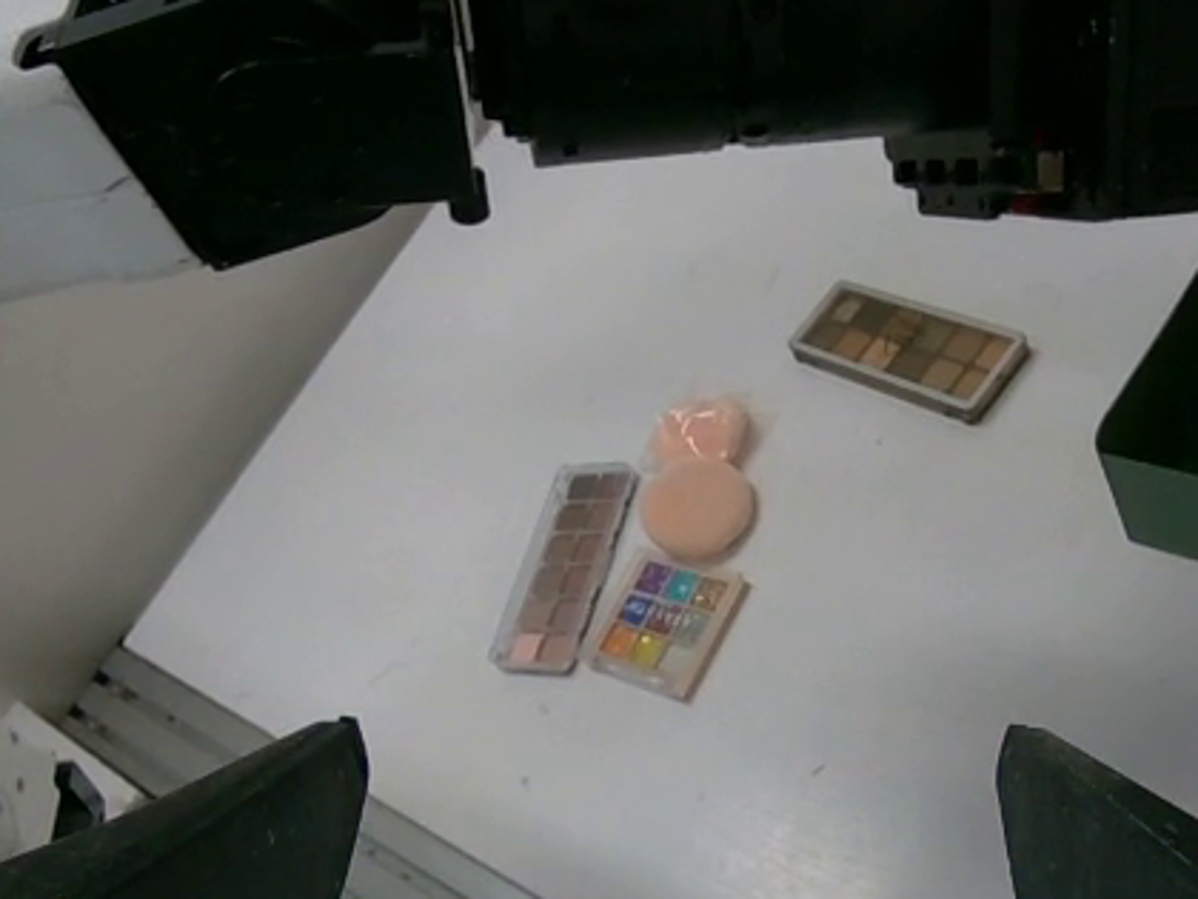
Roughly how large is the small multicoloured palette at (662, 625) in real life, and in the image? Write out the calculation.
Real span ≈ 6.8 cm
Edges: (634, 682), (692, 568)
Span in the image = √((692 - 634)² + (682 - 568)²) = 128 px
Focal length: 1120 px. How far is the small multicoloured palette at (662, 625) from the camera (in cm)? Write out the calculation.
Depth = focal length · real span / span in the image = 1120 · 6.8 / 128 = 59.5 cm
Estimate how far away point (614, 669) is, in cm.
57.9
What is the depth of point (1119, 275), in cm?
56.2
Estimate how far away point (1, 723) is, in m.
0.48
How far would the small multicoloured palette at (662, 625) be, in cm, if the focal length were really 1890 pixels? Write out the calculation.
Depth = focal length · real span / span in the image = 1890 · 6.8 / 128 = 100.4 cm
